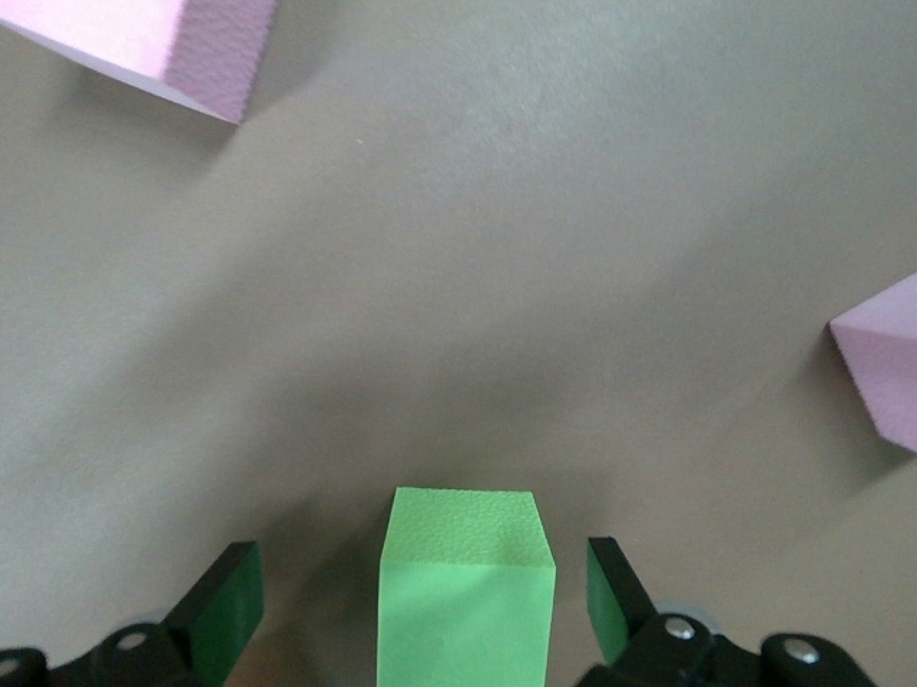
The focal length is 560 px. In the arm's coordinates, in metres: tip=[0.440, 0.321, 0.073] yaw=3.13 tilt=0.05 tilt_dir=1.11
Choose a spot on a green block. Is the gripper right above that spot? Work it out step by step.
Green block: pixel (466, 576)
Where the gripper would land: (439, 455)
Error right in the image ≈ 0.011 m
Error up in the image ≈ -0.016 m
Image right, in the arm's axes = (cos(yaw), sin(yaw)) = (cos(3.13), sin(3.13)) = (-1.000, 0.012)
Image up, in the arm's axes = (-sin(yaw), cos(yaw)) = (-0.012, -1.000)
Move = error right × image right + error up × image up = 0.011 × (-1.000, 0.012) + (-0.016) × (-0.012, -1.000) = (-0.011, 0.016) m
New position = tip + move = (0.440, 0.321) + (-0.011, 0.016) = (0.429, 0.337) m
Distance to move = √((-0.011)² + 0.016²) = 0.019 m
Lined up (within 0.02 m)? 0.019 < 0.02, so yes
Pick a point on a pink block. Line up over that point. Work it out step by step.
Pink block: pixel (186, 50)
Where the gripper would land: (439, 455)
Error right in the image ≈ -0.069 m
Error up in the image ≈ 0.145 m
Image right, in the arm's axes = (cos(yaw), sin(yaw)) = (cos(3.13), sin(3.13)) = (-1.000, 0.012)
Image up, in the arm's axes = (-sin(yaw), cos(yaw)) = (-0.012, -1.000)
Move = error right × image right + error up × image up = -0.069 × (-1.000, 0.012) + 0.145 × (-0.012, -1.000) = (0.067, -0.146) m
New position = tip + move = (0.440, 0.321) + (0.067, -0.146) = (0.507, 0.175) m
Distance to move = √(0.067² + (-0.146)²) = 0.161 m
Lined up before moving (within 0.02 m)? 0.161 ≥ 0.02, so no
